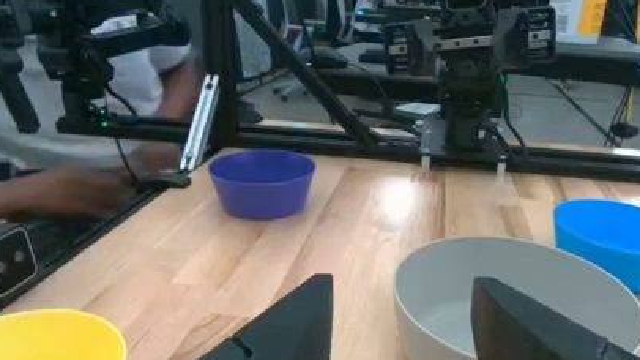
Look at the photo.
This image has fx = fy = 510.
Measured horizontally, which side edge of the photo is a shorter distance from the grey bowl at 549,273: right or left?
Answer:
right
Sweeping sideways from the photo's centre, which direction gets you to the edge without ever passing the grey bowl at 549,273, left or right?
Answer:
left
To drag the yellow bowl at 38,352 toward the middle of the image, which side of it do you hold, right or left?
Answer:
right
